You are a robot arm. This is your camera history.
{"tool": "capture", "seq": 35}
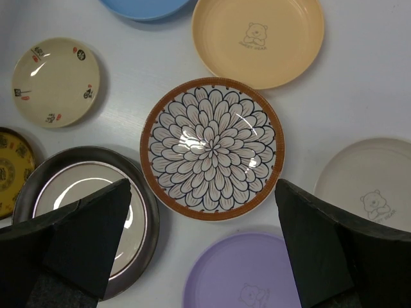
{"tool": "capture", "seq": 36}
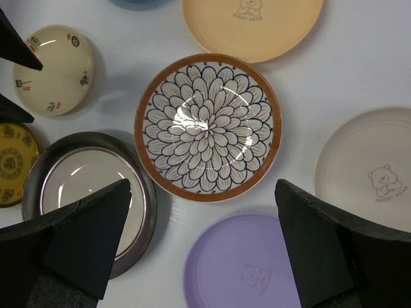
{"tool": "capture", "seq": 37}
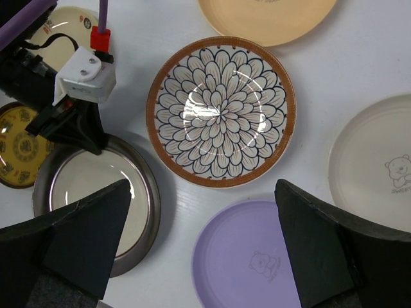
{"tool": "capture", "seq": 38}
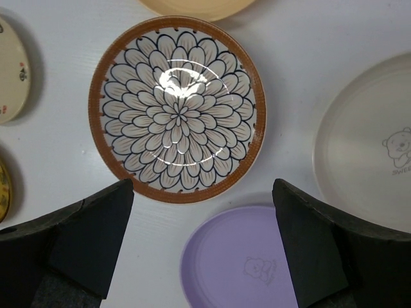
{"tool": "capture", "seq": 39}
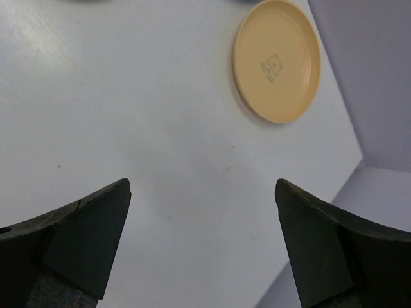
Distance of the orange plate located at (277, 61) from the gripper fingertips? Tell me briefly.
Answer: Looks like 36.5cm.
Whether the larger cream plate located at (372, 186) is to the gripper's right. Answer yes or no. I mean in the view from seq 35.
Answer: Yes.
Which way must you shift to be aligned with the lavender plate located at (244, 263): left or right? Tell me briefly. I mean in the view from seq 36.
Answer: Right, no doubt.
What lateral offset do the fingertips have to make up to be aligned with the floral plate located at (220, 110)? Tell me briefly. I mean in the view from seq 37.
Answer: 1.9cm right.
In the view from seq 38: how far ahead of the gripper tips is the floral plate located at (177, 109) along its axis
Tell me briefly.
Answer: About 15.2cm.
